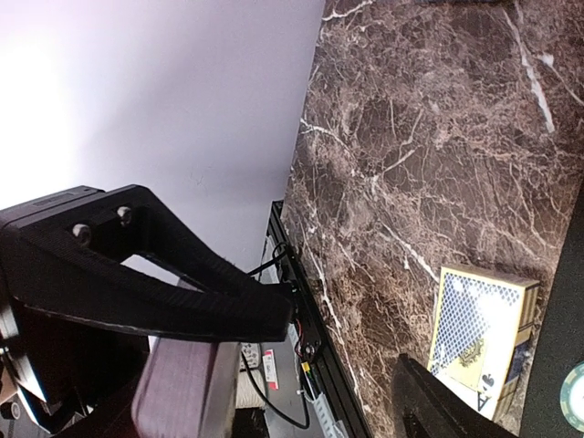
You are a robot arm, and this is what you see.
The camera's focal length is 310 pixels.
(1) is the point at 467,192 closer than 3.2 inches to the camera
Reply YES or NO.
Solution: NO
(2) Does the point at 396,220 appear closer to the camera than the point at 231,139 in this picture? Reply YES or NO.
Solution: YES
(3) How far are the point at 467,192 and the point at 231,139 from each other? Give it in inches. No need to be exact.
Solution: 16 inches
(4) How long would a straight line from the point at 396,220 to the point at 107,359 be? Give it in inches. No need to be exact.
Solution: 9 inches
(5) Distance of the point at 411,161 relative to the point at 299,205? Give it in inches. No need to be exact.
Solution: 10 inches
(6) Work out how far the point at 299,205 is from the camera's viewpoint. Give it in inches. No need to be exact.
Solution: 19 inches
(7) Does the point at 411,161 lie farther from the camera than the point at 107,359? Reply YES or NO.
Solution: YES
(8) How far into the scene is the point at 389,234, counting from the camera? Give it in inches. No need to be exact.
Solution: 11 inches
